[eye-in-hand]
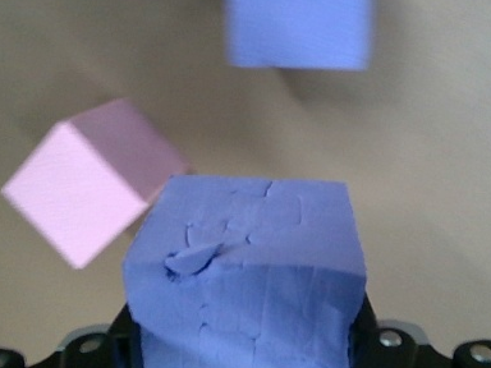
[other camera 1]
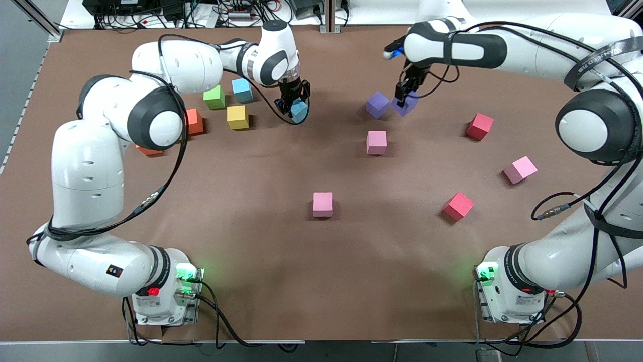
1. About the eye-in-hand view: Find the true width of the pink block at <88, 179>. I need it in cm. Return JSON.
{"estimate_cm": 8.5}
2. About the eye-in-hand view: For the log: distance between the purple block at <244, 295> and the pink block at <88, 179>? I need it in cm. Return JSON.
{"estimate_cm": 15.8}
